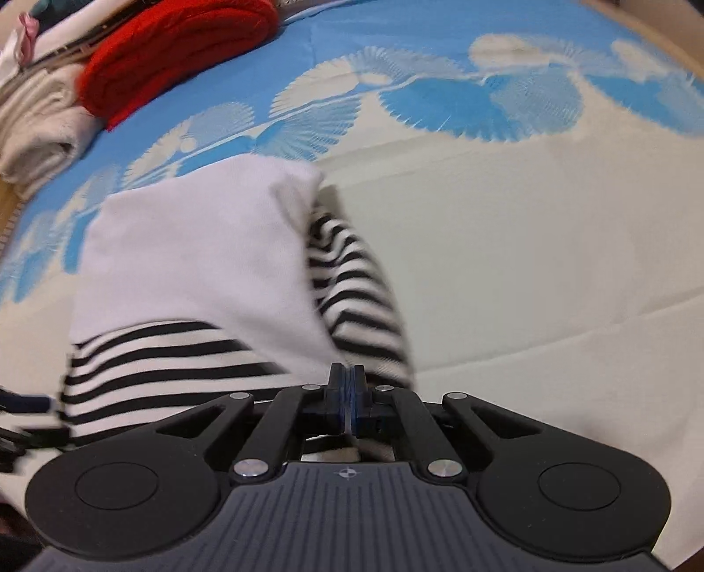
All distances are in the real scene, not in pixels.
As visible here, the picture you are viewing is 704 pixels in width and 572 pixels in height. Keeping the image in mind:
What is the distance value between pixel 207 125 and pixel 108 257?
34.0 centimetres

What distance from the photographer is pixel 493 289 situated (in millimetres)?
206

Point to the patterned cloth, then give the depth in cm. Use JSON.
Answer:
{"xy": [529, 246], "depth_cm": 21.2}

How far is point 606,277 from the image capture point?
0.598 ft

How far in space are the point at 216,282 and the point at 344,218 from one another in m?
0.12

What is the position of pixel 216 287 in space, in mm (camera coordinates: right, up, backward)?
(-80, 5, -187)

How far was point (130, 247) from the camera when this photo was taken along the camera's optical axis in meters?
0.21

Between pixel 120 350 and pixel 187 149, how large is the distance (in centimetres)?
38.2

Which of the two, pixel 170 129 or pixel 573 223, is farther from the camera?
pixel 170 129

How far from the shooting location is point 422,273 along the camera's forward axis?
226mm

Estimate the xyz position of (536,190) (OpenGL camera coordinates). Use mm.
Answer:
(155, 87, -232)

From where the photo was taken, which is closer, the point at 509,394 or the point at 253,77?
the point at 509,394

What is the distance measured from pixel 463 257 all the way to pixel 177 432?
20.6cm

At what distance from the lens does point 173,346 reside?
6.94 inches

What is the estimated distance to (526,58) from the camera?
33.9 cm

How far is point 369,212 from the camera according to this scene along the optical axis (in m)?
0.27

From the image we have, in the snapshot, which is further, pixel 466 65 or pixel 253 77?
pixel 253 77

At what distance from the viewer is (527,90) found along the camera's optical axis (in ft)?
0.98

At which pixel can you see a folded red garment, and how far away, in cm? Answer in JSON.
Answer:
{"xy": [177, 49], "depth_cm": 56.7}
